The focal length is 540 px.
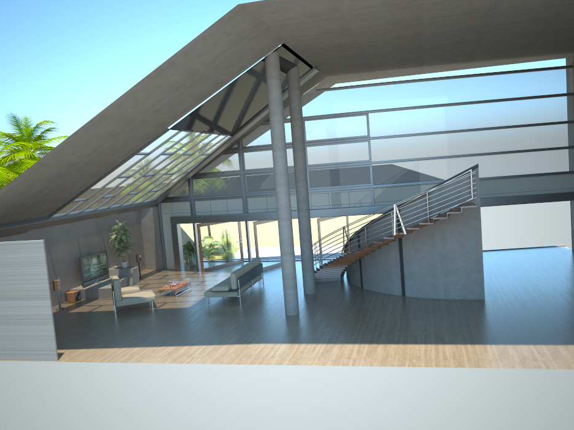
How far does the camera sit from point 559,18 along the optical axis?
13.5 metres

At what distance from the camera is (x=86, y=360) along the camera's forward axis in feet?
39.8

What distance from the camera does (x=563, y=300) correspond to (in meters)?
13.8

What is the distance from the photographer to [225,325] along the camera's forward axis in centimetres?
1401

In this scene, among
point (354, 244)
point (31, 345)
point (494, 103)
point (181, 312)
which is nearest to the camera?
point (31, 345)

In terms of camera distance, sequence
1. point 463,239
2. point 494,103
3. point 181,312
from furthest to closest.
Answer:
point 494,103, point 181,312, point 463,239

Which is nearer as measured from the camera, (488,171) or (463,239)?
(463,239)

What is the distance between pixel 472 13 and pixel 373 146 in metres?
7.86

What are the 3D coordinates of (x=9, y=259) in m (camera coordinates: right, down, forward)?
(-6.28, 1.00, 12.31)

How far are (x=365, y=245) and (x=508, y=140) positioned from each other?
8101 mm

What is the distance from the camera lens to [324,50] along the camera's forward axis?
49.7 ft

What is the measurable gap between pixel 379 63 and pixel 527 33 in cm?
462

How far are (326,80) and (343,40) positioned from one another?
619 cm

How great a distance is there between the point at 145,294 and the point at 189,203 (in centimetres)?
634

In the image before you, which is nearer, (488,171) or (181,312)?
(181,312)

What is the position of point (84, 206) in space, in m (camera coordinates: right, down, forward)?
(-6.37, -0.28, 17.04)

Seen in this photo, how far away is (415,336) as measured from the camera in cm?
1200

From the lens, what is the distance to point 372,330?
41.6 ft

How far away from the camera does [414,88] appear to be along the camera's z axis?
19499 mm

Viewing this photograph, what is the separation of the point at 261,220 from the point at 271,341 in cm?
903

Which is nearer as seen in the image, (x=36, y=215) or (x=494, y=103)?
(x=36, y=215)

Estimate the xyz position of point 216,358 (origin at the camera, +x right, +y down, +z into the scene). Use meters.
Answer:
(-1.51, 3.07, 11.58)

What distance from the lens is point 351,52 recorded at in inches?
618
